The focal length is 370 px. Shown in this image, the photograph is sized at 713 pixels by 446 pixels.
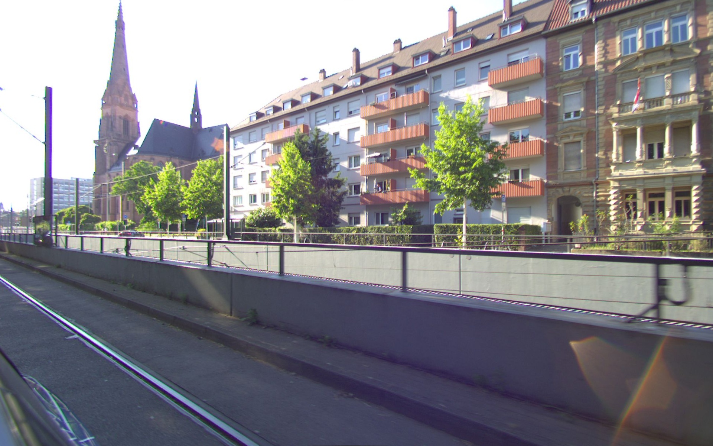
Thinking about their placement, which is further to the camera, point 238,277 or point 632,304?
point 238,277

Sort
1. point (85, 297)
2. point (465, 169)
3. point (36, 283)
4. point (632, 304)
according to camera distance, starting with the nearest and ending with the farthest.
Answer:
point (85, 297) → point (632, 304) → point (36, 283) → point (465, 169)

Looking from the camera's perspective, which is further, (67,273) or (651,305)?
(67,273)

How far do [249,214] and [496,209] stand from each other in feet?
90.8

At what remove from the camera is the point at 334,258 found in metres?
15.1

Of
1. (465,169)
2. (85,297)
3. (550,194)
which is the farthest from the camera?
(550,194)

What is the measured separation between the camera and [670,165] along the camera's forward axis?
69.2 ft

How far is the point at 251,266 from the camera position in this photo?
747 inches

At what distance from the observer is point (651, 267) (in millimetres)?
8507

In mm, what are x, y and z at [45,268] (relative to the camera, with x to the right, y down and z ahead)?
(-10895, 1609, 13212)

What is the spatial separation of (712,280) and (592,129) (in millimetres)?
20822

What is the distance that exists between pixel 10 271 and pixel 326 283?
37.6ft

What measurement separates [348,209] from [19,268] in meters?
28.4

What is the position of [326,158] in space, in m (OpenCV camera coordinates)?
(-2.44, -6.02, 36.45)

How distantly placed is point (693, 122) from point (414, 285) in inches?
848

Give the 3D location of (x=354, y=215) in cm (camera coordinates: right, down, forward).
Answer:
(39, -68, 3936)

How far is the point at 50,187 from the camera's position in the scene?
49.2 ft

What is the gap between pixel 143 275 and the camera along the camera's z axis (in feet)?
25.6

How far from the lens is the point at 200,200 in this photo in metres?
40.6

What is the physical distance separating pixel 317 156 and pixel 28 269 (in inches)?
979

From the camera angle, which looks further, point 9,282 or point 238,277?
point 238,277

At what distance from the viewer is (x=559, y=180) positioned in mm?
26499

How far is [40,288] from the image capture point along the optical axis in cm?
954
